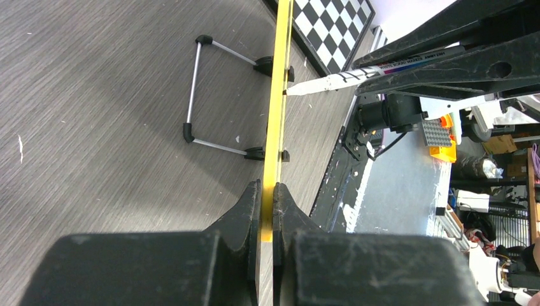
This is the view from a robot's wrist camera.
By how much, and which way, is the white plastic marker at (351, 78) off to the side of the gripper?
Right: 0.056 meters.

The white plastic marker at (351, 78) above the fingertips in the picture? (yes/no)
Yes.

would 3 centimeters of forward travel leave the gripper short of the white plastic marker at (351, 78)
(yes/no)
Yes.

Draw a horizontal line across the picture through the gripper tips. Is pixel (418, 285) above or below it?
Below.

